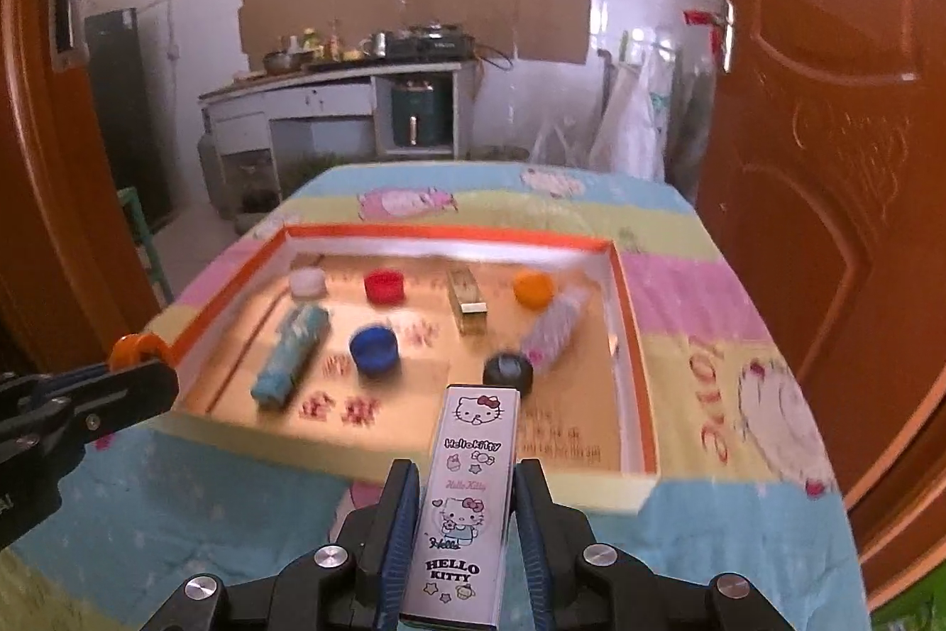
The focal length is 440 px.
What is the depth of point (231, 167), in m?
1.738
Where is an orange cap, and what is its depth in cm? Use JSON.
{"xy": [138, 348], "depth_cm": 12.3}
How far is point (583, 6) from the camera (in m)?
1.461
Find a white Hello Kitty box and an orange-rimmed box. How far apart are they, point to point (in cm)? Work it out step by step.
White Hello Kitty box: pixel (468, 498), depth: about 11.3 cm
Orange-rimmed box: pixel (641, 370), depth: about 22.8 cm
Gap in the image plane: about 9.9 cm
Depth gap = 22.8 - 11.3 = 11.5 cm
Distance = sqrt(gap in the image plane^2 + depth gap^2) = sqrt(9.9^2 + 11.5^2) = 15.2 cm
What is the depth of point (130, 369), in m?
0.113
